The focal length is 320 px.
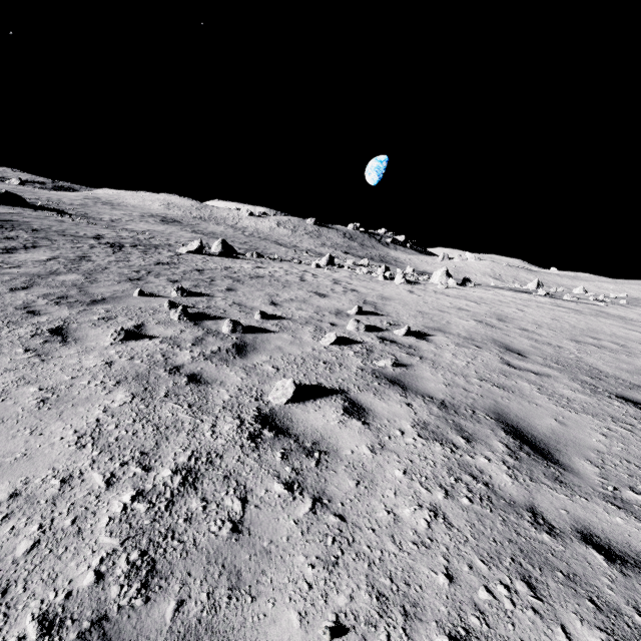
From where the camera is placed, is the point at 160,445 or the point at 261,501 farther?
the point at 160,445

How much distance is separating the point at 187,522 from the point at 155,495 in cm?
35

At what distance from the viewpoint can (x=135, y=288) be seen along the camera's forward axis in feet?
29.2

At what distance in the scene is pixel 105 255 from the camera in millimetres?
15141

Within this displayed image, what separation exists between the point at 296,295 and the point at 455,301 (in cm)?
678

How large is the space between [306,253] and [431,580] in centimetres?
4672

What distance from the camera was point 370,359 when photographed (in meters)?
5.58

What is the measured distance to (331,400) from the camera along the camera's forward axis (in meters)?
3.96

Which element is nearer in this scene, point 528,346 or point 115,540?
point 115,540

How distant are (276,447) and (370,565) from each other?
125cm

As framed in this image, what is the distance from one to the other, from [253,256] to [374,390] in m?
26.9

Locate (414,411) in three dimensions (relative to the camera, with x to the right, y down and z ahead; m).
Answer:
(1.15, 1.11, 3.94)

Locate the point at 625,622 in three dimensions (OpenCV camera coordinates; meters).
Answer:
(1.74, 1.73, 1.83)

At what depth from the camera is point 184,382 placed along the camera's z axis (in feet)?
12.9

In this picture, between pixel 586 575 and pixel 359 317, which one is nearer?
pixel 586 575

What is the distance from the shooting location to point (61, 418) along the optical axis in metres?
2.96

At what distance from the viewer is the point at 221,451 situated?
2.79 m

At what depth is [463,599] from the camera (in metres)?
1.83

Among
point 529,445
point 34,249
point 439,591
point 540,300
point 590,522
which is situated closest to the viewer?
point 439,591

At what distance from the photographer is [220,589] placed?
1723 millimetres

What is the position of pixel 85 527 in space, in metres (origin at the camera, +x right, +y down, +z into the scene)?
(-1.44, 1.27, 1.96)

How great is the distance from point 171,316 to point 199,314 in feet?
2.15

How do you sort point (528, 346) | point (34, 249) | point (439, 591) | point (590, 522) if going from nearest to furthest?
point (439, 591)
point (590, 522)
point (528, 346)
point (34, 249)
